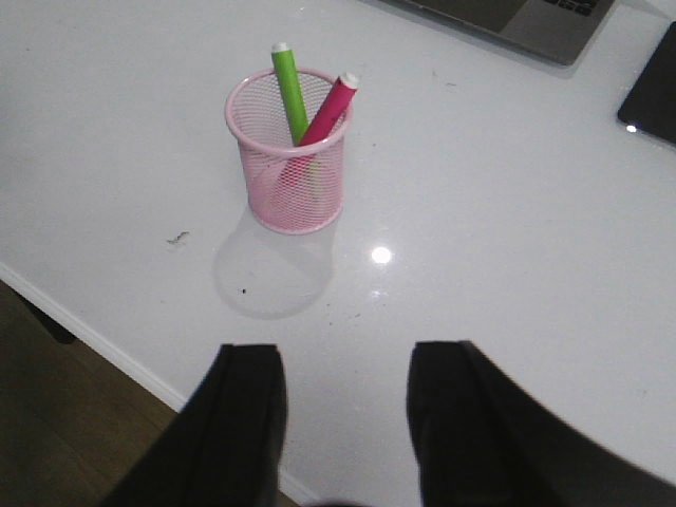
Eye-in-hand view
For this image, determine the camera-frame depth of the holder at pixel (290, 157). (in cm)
35.0

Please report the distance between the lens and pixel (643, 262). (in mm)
413

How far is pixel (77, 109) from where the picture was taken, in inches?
19.8

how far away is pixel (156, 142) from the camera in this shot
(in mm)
480

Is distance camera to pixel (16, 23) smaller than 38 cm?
no

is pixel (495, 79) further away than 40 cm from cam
yes

